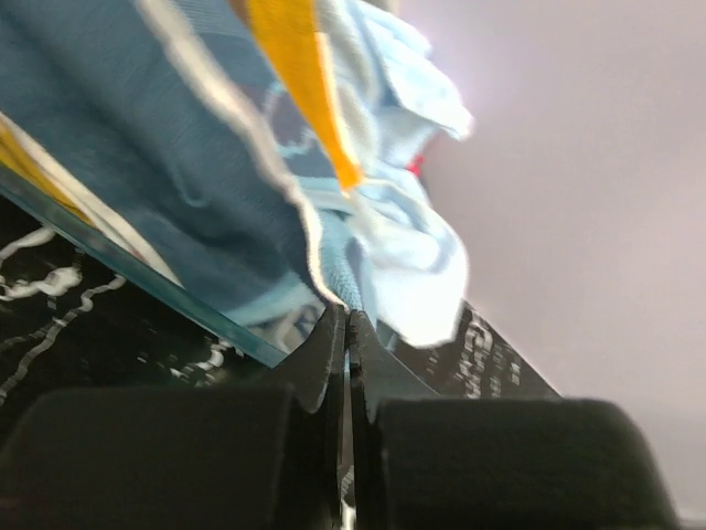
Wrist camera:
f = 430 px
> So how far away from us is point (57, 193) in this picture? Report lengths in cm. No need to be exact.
21 centimetres
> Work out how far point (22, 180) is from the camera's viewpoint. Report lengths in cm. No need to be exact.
20 centimetres
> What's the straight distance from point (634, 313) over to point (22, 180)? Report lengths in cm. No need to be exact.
53 centimetres
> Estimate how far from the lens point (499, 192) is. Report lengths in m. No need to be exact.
0.40 metres
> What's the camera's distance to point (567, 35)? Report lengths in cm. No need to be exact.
29 centimetres
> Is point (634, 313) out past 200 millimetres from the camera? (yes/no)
yes
